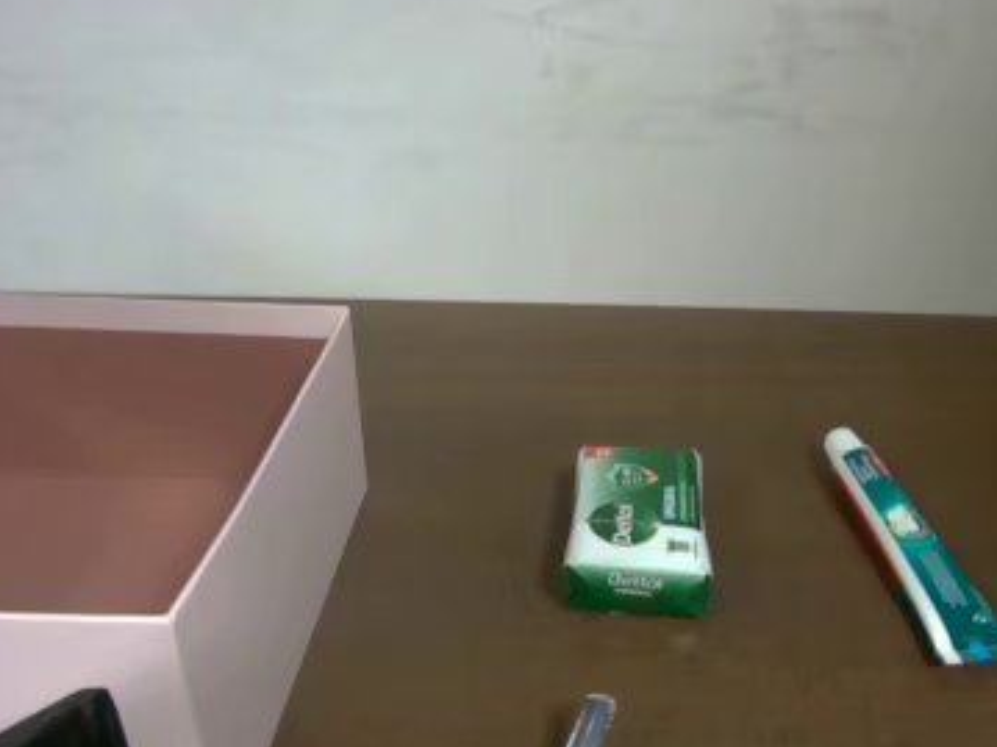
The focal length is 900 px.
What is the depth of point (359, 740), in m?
0.300
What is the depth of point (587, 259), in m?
0.616
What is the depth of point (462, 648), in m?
0.338
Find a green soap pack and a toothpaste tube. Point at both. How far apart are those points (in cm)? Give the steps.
Green soap pack: at (640, 554), depth ≈ 34.7 cm
Toothpaste tube: at (967, 634), depth ≈ 33.6 cm
Offset in the image plane ≈ 12.5 cm
Depth offset = 34.7 − 33.6 = 1.1 cm
Straight-line distance = √(offset in the image plane² + depth offset²) = √(12.5² + 1.1²) = 12.5 cm
